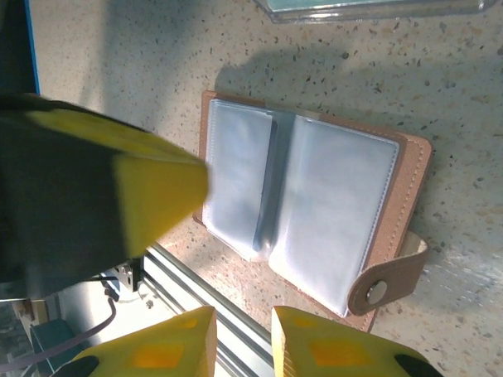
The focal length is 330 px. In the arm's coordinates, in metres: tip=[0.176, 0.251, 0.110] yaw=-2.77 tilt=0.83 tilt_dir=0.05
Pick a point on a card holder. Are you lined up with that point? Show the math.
Card holder: pixel (338, 240)
Spot straight below the gripper: (379, 245)
Offset right in the image ~ -0.021 m
Offset up in the image ~ -0.002 m
Image right, in the arm's axes = (cos(yaw), sin(yaw)) = (cos(-2.77), sin(-2.77)) = (-0.932, -0.363)
Image up, in the arm's axes = (-sin(yaw), cos(yaw)) = (0.363, -0.932)
Move = offset right * image right + offset up * image up = -0.021 * (-0.932, -0.363) + (-0.002) * (0.363, -0.932) = (0.019, 0.009) m
New position = tip + move = (0.176, 0.251) + (0.019, 0.009) = (0.195, 0.260) m
Length of the move = sqrt(0.019**2 + 0.009**2) = 0.021 m
Lined up (within 0.02 m)? 0.021 >= 0.02, so no
